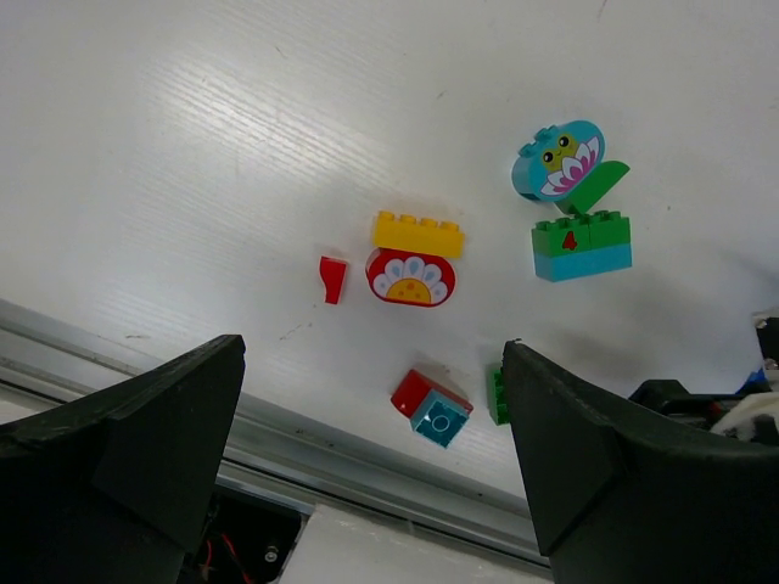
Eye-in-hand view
Operator: Compared with the green-and-teal brick at [582, 243], is the gripper farther left? (yes/no)
Robot: Yes
Operator: Is the green leaf to be moved right or left in the image to line up with the gripper, which stays still?
Robot: left
